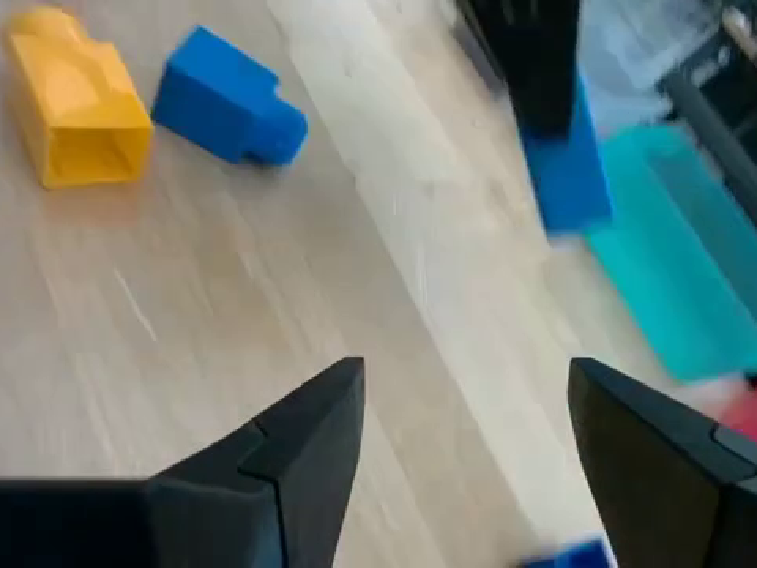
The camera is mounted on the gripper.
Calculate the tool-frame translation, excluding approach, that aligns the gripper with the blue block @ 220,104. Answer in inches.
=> 3.5in left, 2.0in up
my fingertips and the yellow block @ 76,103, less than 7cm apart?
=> no
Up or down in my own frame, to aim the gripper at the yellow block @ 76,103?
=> up
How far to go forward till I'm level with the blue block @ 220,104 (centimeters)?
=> 11.8cm
